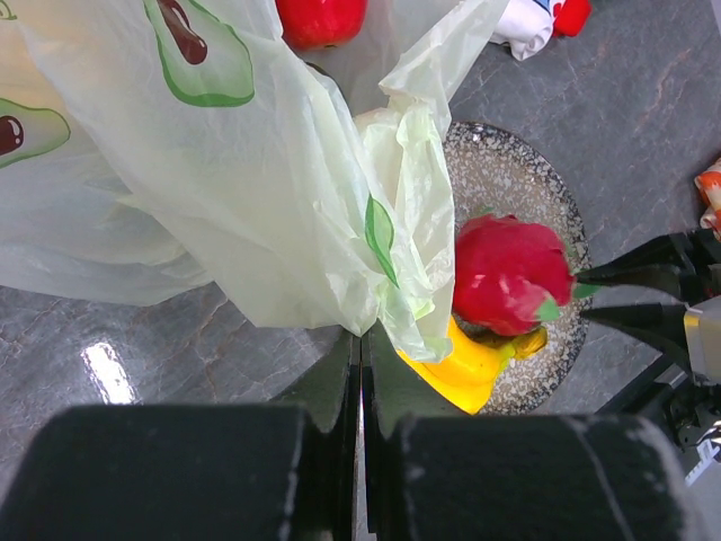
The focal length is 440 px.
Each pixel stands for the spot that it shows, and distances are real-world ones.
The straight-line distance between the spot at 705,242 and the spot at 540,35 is 240 mm.
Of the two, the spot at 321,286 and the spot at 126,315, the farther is the spot at 126,315.
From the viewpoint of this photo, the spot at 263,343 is 333 mm away.
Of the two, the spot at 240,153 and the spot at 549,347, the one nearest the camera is the spot at 240,153.
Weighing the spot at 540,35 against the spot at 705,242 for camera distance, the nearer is the spot at 705,242.
